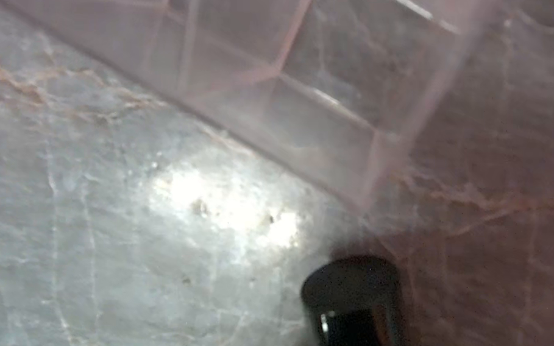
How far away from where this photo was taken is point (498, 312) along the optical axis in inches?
3.21

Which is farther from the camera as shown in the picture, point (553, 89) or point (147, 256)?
point (147, 256)

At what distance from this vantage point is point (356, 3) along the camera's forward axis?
0.244 feet

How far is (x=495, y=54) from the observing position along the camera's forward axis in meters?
0.07

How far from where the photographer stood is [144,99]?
93 mm

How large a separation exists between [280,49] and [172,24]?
22 millimetres

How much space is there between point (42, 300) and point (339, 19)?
0.10 m

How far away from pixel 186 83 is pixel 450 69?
0.173ft

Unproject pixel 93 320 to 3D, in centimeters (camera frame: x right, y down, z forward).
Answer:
(-4.4, 3.4, 11.4)

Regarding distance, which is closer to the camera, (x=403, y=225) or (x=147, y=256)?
(x=403, y=225)

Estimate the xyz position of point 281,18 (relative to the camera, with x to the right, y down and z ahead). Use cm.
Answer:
(0.2, -2.7, 8.0)

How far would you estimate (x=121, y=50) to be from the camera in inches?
3.61

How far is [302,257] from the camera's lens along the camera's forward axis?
9.2cm

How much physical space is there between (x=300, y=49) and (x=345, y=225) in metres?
0.04

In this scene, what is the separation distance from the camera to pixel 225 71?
3.39 inches

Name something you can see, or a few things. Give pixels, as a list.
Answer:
- round black lipstick [355,323]

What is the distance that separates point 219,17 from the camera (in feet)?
0.27
